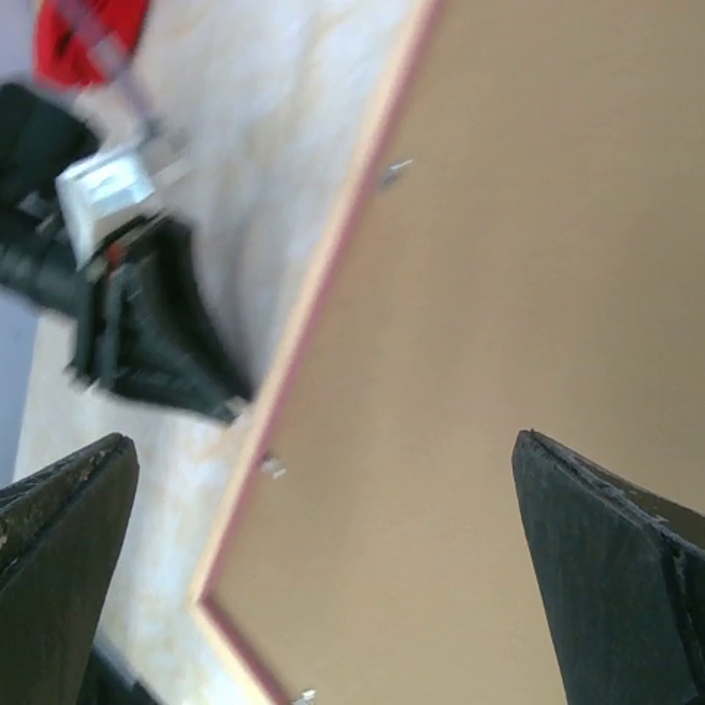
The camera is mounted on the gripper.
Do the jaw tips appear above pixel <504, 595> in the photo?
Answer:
Yes.
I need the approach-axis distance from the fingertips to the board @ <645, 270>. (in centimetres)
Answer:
11.5 centimetres.
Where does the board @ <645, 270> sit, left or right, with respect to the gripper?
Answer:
Right.
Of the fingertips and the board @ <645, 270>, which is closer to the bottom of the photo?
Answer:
The fingertips.
